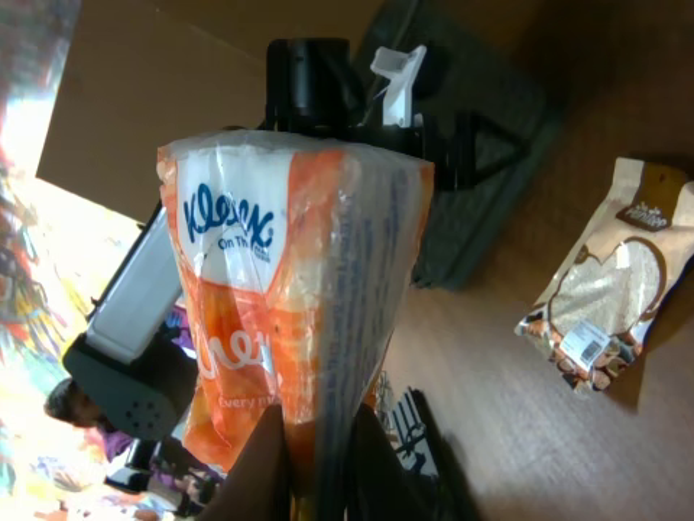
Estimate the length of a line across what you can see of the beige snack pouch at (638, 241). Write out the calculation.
Physical size ~ 21.9 cm
Edge pixels: (561, 369), (681, 171)
Size in pixels = sqrt((681 - 561)**2 + (369 - 171)**2) = 232 px
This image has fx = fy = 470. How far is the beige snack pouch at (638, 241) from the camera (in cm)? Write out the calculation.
Depth = focal length * physical size / size in pixels = 470 * 21.9 / 232 = 44.4 cm
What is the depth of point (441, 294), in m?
0.815
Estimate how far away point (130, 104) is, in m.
0.922
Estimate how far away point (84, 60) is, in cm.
88.2
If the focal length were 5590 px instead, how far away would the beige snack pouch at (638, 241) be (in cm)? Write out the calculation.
Depth = focal length * physical size / size in pixels = 5590 * 21.9 / 232 = 527.7 cm
